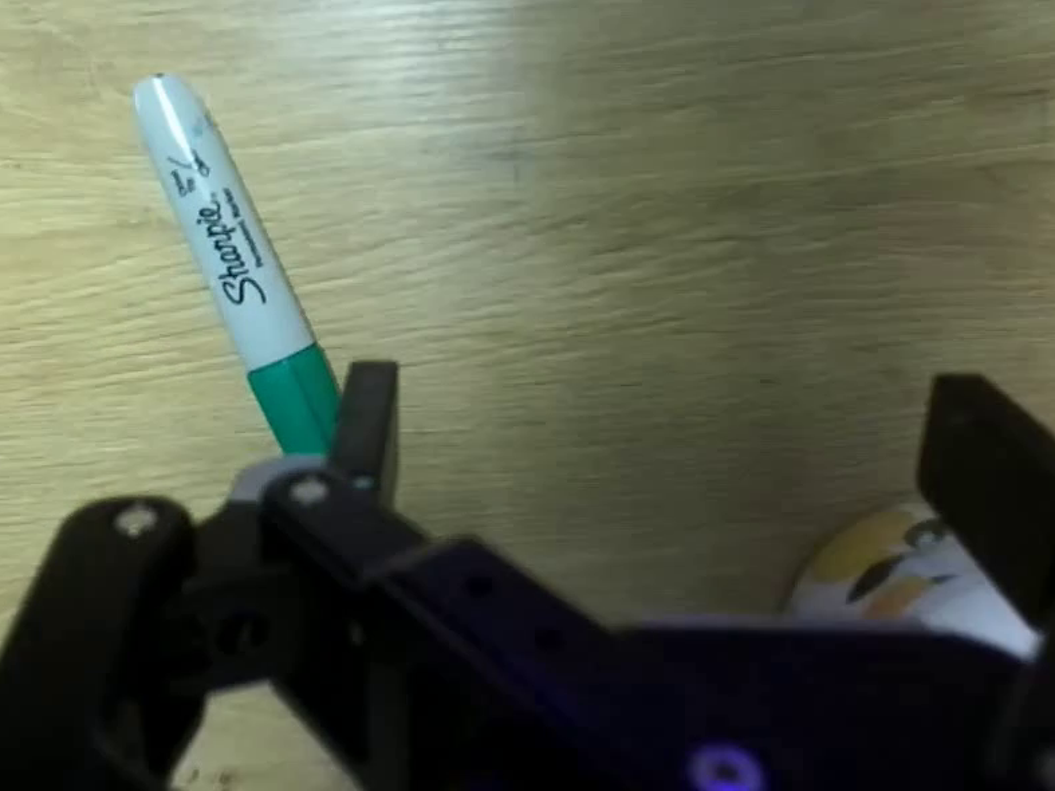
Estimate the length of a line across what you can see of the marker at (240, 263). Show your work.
Physical size ~ 2.2 cm
Opposite edges: (205, 279), (274, 249)
Size in the image = sqrt((274 - 205)**2 + (279 - 249)**2) = 75 px
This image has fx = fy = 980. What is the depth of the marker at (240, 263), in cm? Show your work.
Distance from the camera = focal length * physical size / size in the image = 980 * 2.2 / 75 = 28.7 cm
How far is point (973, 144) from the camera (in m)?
0.29
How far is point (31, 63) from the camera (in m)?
0.29
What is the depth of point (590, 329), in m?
0.30
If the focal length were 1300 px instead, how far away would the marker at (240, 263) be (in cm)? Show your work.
Distance from the camera = focal length * physical size / size in the image = 1300 * 2.2 / 75 = 38.1 cm
